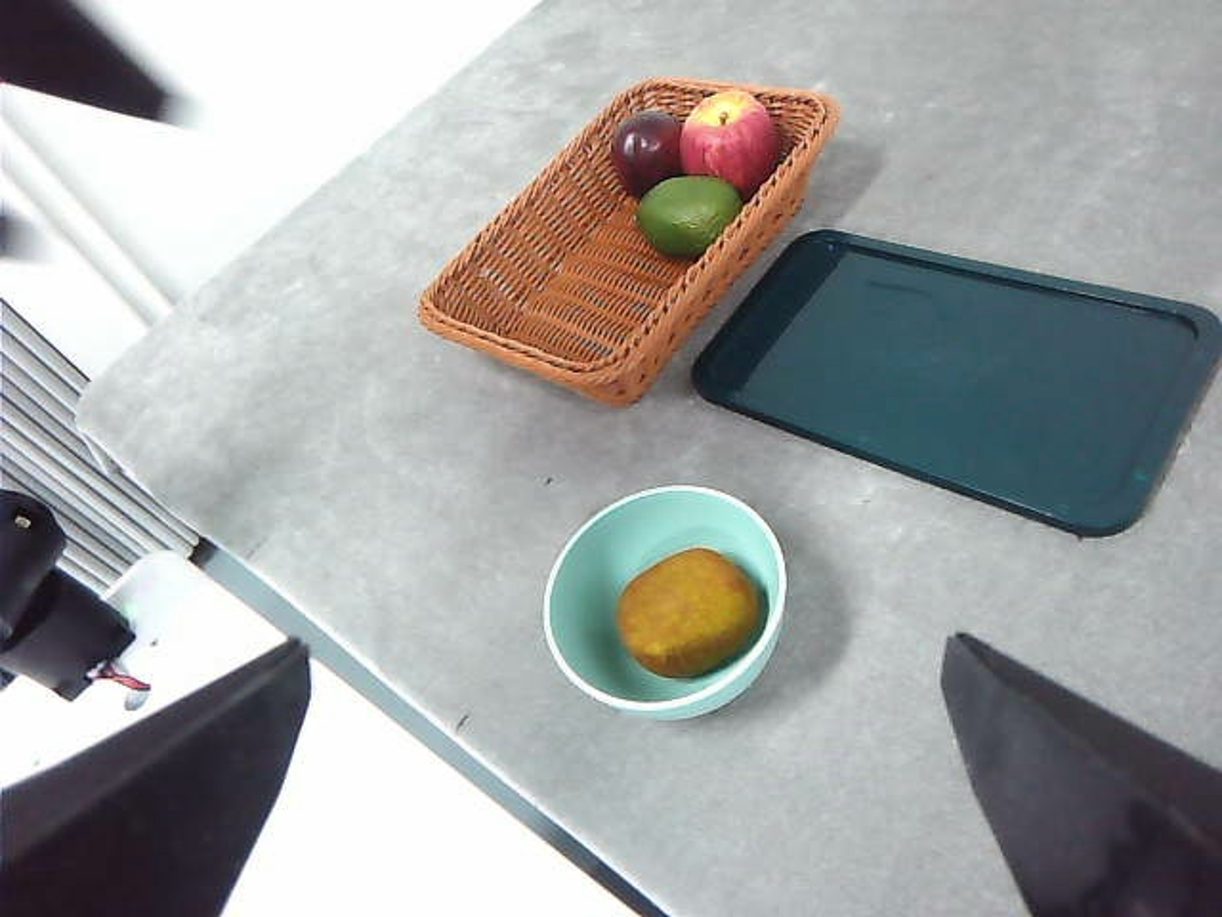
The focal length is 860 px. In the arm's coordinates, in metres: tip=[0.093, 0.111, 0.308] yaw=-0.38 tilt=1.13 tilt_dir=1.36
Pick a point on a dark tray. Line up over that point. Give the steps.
Dark tray: pixel (1028, 392)
Spot straight below the gripper: below the picture
Gap right in the picture: about 0.138 m
Gap up in the picture: about 0.286 m
Picture right, in the arm's axes = (cos(yaw), sin(yaw)) = (cos(-0.38), sin(-0.38)) = (0.929, -0.371)
Picture up, in the arm's axes = (-sin(yaw), cos(yaw)) = (0.371, 0.929)
Move = gap right * picture right + gap up * picture up = 0.138 * (0.929, -0.371) + 0.286 * (0.371, 0.929) = (0.234, 0.214) m
Goal = tip + move = (0.093, 0.111) + (0.234, 0.214) = (0.327, 0.325) m
Distance to move = sqrt(0.234^2 + 0.214^2) = 0.317 m
Lined up before the move (within 0.02 m)? 0.317 >= 0.02, so no
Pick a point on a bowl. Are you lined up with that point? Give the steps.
Bowl: pixel (646, 526)
Spot straight below the gripper: below the picture
Gap right in the picture: about -0.072 m
Gap up in the picture: about 0.218 m
Picture right, in the arm's axes = (cos(yaw), sin(yaw)) = (cos(-0.38), sin(-0.38)) = (0.929, -0.371)
Picture up, in the arm's axes = (-sin(yaw), cos(yaw)) = (0.371, 0.929)
Move = gap right * picture right + gap up * picture up = -0.072 * (0.929, -0.371) + 0.218 * (0.371, 0.929) = (0.014, 0.229) m
Goal = tip + move = (0.093, 0.111) + (0.014, 0.229) = (0.107, 0.340) m
Distance to move = sqrt(0.014^2 + 0.229^2) = 0.229 m
Lined up (within 0.02 m)? 0.229 >= 0.02, so no
